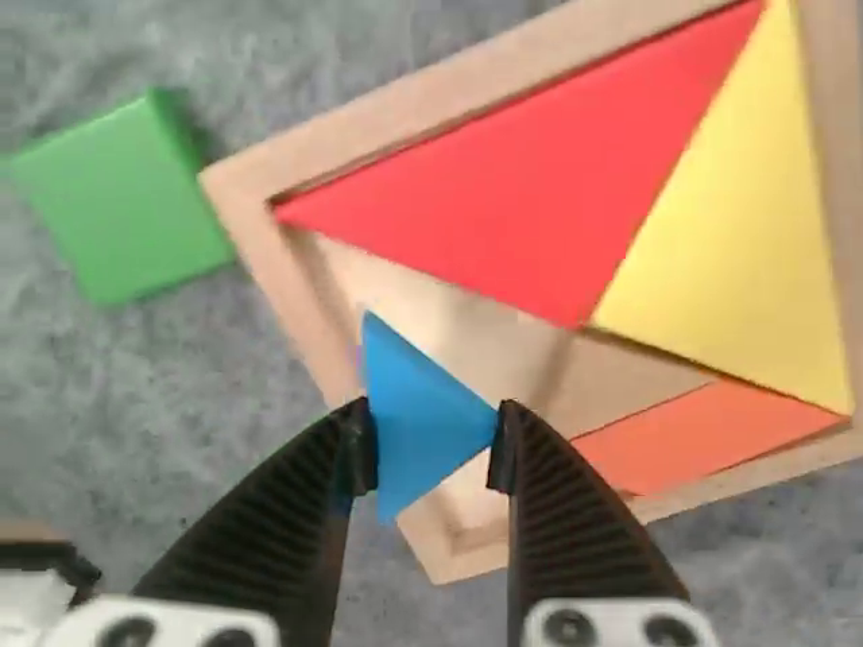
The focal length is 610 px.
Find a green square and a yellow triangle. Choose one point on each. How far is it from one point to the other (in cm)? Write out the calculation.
Green square: pixel (123, 196), depth ≈ 12.0 cm
Yellow triangle: pixel (735, 258), depth ≈ 12.4 cm
Difference across the image ≈ 12.3 cm
Depth difference = 12.4 - 12.0 = 0.4 cm
Total distance = sqrt(difference across the image^2 + depth difference^2) = sqrt(12.3^2 + 0.4^2) = 12.3 cm
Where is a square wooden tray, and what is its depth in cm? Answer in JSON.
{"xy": [258, 258], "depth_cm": 12.6}
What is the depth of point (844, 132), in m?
0.115
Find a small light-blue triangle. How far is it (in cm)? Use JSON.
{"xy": [406, 384], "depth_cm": 12.7}
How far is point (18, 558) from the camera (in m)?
0.172
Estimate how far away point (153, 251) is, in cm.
12.5
